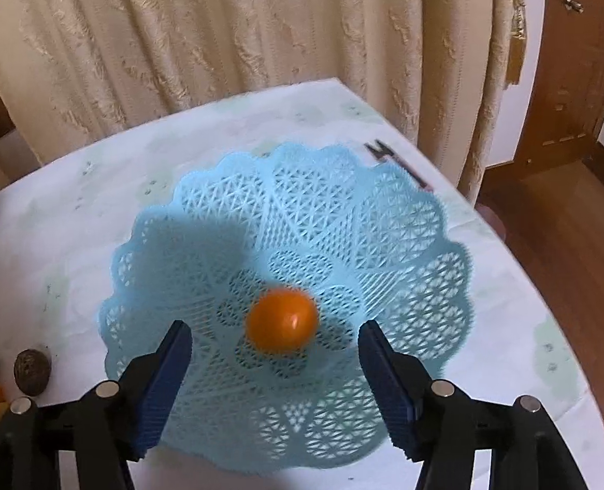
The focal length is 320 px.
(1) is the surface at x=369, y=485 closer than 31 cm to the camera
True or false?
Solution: True
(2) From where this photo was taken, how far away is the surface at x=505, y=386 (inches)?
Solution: It's roughly 6.3 in from the lens.
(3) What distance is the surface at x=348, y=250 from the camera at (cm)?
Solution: Estimated at 23.1 cm.
